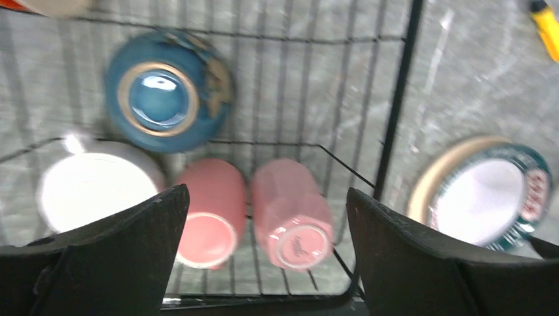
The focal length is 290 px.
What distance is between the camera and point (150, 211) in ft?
0.35

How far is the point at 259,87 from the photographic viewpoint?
0.33m

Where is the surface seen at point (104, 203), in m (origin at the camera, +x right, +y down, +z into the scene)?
(-0.165, 0.042, 0.268)

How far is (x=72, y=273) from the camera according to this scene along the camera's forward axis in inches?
2.61

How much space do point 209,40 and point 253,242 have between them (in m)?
0.27

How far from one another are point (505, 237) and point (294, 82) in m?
0.42

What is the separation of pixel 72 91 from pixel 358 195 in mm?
323

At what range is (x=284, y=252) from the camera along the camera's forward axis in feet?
0.82

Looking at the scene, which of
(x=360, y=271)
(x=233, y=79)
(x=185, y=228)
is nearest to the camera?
(x=360, y=271)

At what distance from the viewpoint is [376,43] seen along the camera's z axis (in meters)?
0.34

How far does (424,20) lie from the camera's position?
0.34 meters

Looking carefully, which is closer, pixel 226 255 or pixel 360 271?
pixel 360 271

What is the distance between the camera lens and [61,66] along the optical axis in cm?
29.3

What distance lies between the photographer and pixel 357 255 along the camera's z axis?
12.9cm

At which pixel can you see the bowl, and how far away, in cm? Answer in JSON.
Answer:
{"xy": [168, 99], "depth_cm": 23.5}

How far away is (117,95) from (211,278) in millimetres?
291

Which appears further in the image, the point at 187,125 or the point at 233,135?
the point at 233,135

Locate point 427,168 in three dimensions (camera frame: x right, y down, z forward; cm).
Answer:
(21.4, 1.2, 40.8)
